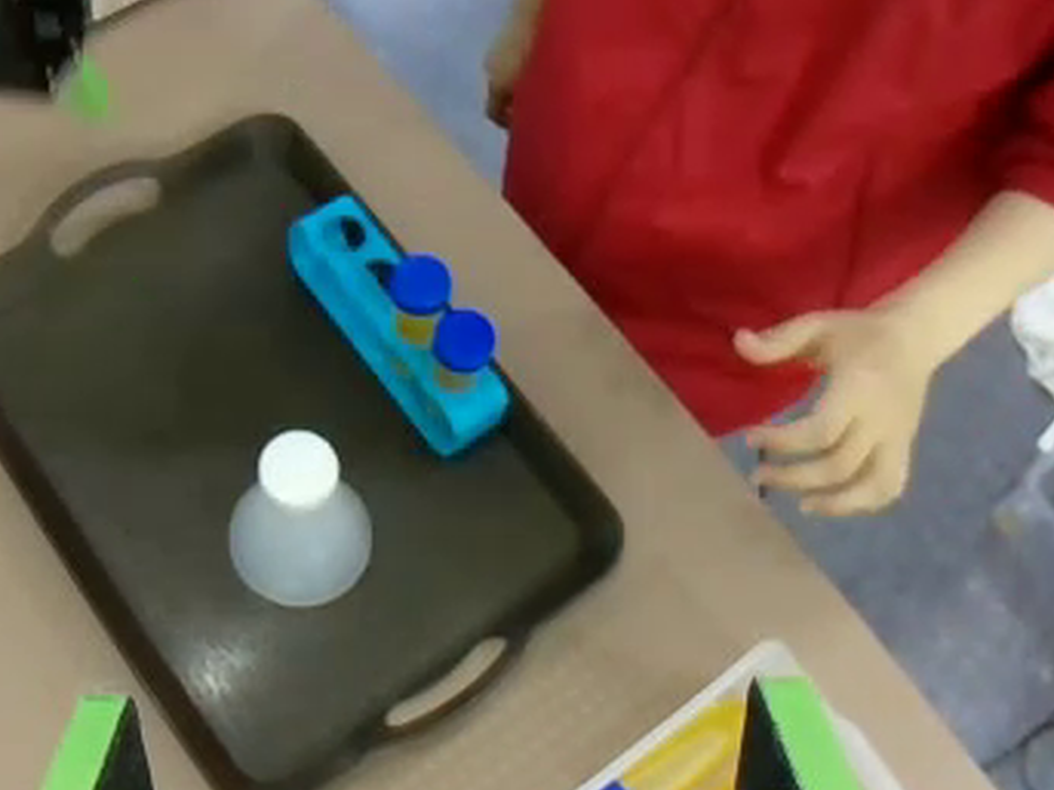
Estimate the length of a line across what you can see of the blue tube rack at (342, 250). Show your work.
Actual span: about 17.4 cm
Edges: (307, 213), (484, 434)
Span in pixels = sqrt((484 - 307)^2 + (434 - 213)^2) = 283 px
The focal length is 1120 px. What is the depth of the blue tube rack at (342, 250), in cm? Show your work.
Depth = focal length * actual span / span in pixels = 1120 * 17.4 / 283 = 68.9 cm
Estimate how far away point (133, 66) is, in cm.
79.0
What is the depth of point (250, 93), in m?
0.79
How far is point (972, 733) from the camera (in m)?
1.56
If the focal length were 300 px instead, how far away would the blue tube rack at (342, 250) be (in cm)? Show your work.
Depth = focal length * actual span / span in pixels = 300 * 17.4 / 283 = 18.4 cm
